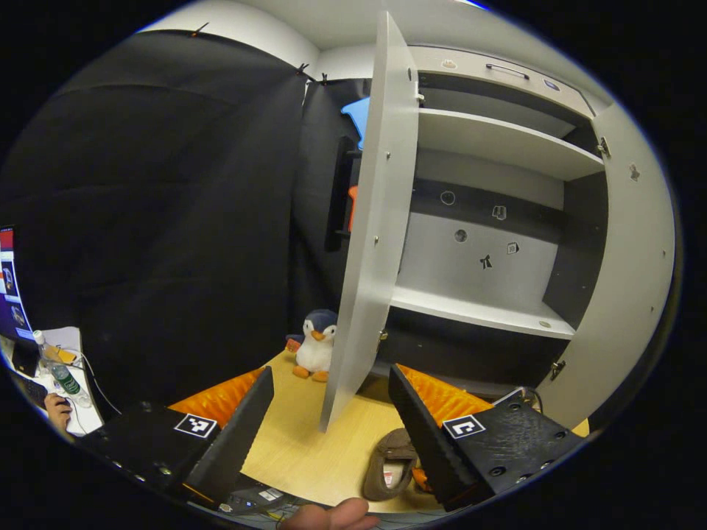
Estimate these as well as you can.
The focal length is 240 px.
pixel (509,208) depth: 56.8 centimetres.
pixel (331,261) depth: 103.7 centimetres.
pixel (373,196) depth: 19.0 centimetres.
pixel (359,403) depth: 47.2 centimetres.
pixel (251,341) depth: 86.0 centimetres.
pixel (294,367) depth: 56.3 centimetres.
